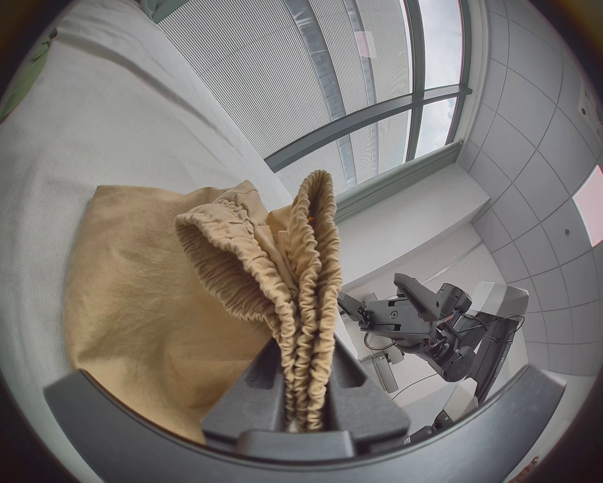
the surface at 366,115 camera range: 1.10 meters
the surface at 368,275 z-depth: 1.91 meters
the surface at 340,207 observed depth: 1.81 meters
